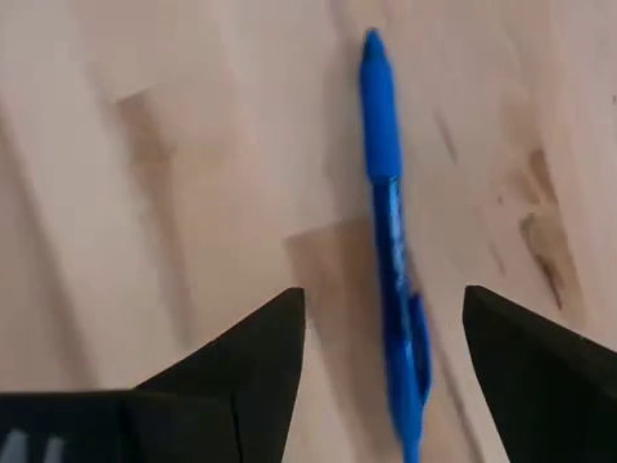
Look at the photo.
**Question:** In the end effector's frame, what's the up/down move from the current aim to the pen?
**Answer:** 21 millimeters down

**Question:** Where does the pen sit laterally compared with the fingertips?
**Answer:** 6 millimeters to the right

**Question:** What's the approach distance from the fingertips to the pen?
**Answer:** Roughly 19 millimeters

